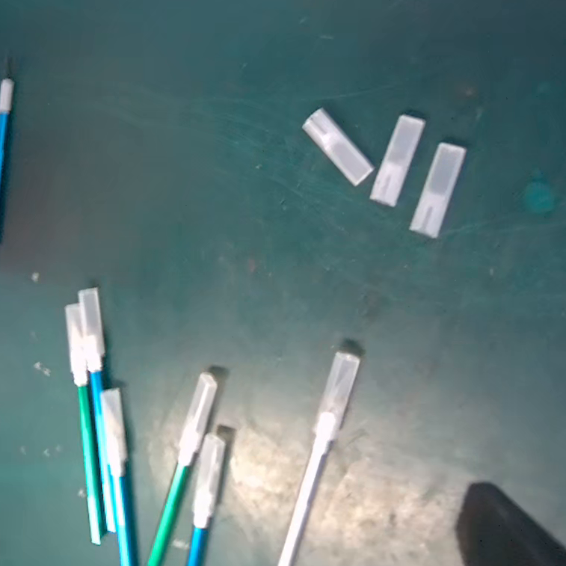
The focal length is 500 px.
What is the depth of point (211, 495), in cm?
28.8
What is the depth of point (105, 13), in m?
0.333
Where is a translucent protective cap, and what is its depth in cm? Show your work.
Position in the image: (202, 401)
Opposite edges: (184, 465), (210, 373)
Apparent size = sqrt((210 - 184)**2 + (465 - 373)**2) = 96 px
Real size ~ 5.5 cm
Distance = focal length * real size / apparent size = 500 * 5.5 / 96 = 28.6 cm
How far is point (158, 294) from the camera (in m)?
0.312
